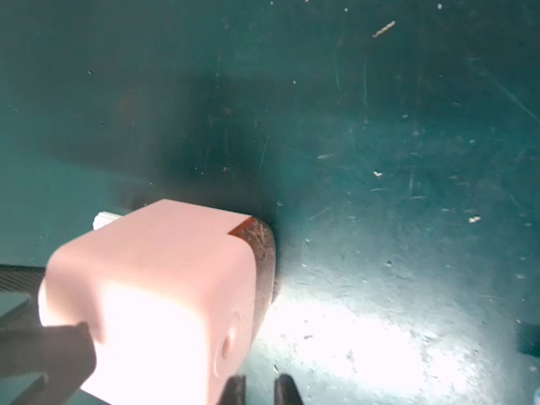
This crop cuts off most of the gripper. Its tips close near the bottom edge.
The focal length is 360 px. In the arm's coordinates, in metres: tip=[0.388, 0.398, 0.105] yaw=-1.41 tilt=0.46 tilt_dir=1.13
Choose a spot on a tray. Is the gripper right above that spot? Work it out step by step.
Tray: pixel (258, 248)
Spot straight below the gripper: (316, 270)
Error right in the image ~ -0.022 m
Error up in the image ~ 0.016 m
Image right, in the arm's axes = (cos(yaw), sin(yaw)) = (cos(-1.41), sin(-1.41)) = (0.160, -0.987)
Image up, in the arm's axes = (-sin(yaw), cos(yaw)) = (0.987, 0.160)
Move = error right * image right + error up * image up = -0.022 * (0.160, -0.987) + 0.016 * (0.987, 0.160) = (0.012, 0.024) m
Goal = tip + move = (0.388, 0.398) + (0.012, 0.024) = (0.400, 0.422) m
Length of the move = sqrt(0.012**2 + 0.024**2) = 0.027 m
Lined up (within 0.02 m)? 0.027 >= 0.02, so no
